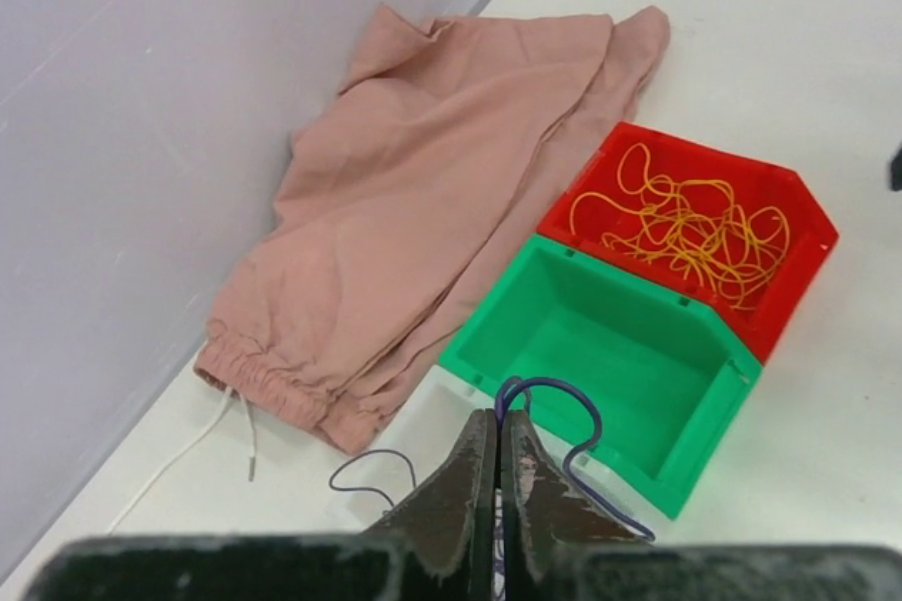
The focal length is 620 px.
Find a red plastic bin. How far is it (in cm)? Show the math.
Pixel: (765, 184)
Edge pixels: (591, 158), (808, 285)
Size in the image = sqrt((808 - 591)^2 + (285 - 158)^2) = 251 px
Real size: about 18.1 cm
Distance = focal length * real size / size in the image = 620 * 18.1 / 251 = 44.7 cm
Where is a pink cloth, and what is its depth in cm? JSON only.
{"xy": [471, 114], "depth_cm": 60.8}
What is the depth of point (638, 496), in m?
0.367
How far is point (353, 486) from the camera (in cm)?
39.4
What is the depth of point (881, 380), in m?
0.415
